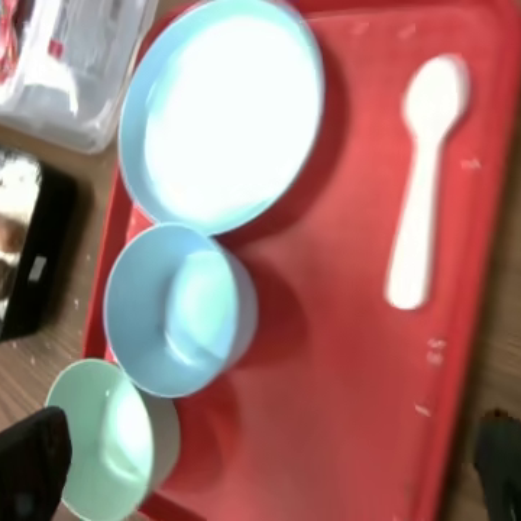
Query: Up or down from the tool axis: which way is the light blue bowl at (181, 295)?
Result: down
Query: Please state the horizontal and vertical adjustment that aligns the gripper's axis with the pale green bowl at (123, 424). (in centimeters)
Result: 12 centimeters left / 21 centimeters down
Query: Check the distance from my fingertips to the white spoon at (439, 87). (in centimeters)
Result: roughly 26 centimeters
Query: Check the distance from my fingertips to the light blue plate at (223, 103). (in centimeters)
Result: roughly 32 centimeters
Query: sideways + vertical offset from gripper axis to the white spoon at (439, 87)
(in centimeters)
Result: 10 centimeters right / 5 centimeters up
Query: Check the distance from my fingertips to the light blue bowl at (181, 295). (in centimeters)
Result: roughly 29 centimeters
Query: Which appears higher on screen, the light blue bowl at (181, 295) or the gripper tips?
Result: the light blue bowl at (181, 295)
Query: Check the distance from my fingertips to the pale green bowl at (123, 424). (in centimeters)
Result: roughly 33 centimeters
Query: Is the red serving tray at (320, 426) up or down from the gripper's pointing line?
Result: down
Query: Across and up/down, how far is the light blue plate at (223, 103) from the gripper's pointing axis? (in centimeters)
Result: 4 centimeters left / 3 centimeters up
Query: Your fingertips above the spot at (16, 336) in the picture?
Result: no
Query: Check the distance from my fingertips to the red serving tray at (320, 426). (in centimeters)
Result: roughly 23 centimeters
